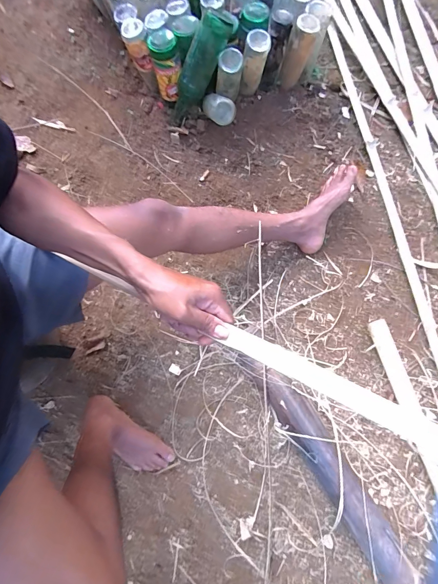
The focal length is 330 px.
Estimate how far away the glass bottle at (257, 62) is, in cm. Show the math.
Endpoints: (260, 29), (249, 96)
Real size ~ 18.0 cm
Size in pixels = sqrt((260 - 249)**2 + (96 - 29)**2) = 68 px
Depth = focal length * real size / size in pixels = 330 * 18.0 / 68 = 87.4 cm
